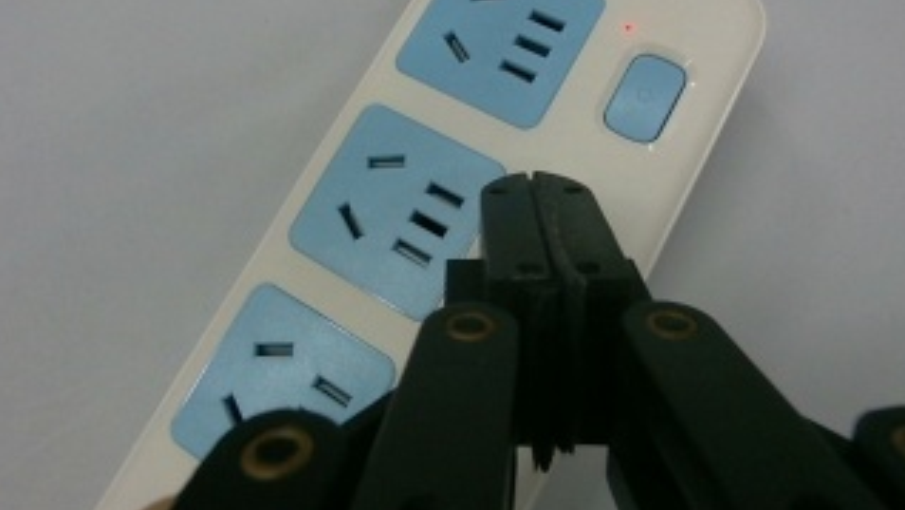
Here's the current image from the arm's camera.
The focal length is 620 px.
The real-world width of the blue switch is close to 1.2 cm.
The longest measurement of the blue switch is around 1.8 cm.
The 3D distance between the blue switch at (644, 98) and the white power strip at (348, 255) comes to 6.5 cm.
